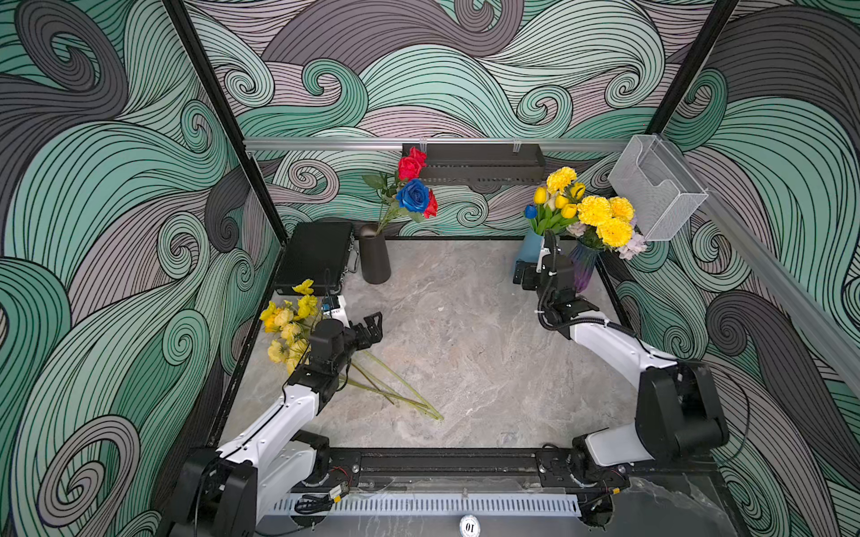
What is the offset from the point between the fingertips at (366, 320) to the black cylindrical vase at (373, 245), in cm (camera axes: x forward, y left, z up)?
12.4, 0.1, 20.8
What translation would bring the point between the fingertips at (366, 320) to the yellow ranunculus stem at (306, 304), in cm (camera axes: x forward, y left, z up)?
10.4, 19.7, 2.9
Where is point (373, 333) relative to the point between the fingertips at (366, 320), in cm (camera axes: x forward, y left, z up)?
-9.2, -3.3, -1.6
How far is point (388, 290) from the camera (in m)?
1.094
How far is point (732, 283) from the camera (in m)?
0.718
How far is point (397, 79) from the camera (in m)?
0.856
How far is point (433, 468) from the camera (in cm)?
76.3
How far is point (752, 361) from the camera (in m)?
0.678
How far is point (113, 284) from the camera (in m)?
0.592
